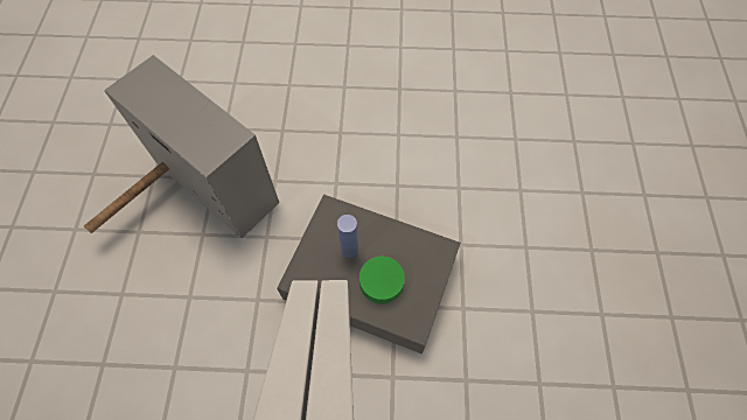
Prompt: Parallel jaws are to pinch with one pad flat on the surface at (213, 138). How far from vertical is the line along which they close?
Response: 0°

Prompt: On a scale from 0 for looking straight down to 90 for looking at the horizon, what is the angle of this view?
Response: 26°

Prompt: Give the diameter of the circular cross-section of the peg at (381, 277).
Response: 2.7cm

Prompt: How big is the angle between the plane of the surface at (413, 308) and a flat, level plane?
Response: 0°

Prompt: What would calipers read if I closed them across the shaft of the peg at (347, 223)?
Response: 1.1cm

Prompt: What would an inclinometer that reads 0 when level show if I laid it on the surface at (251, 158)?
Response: 90°

